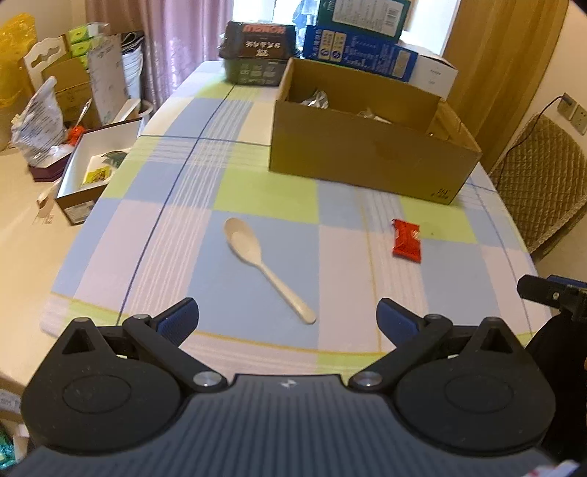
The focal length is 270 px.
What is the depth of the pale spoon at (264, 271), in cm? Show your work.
Actual span ≈ 14.8 cm
Edge pixels: (226, 219), (301, 320)
Span in the image = √((301 - 226)² + (320 - 219)²) = 126 px
Distance from the camera = focal length × actual span / span in the image = 270 × 14.8 / 126 = 31.7 cm
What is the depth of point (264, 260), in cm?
32.8
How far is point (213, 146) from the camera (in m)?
0.455
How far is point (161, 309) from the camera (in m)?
0.273
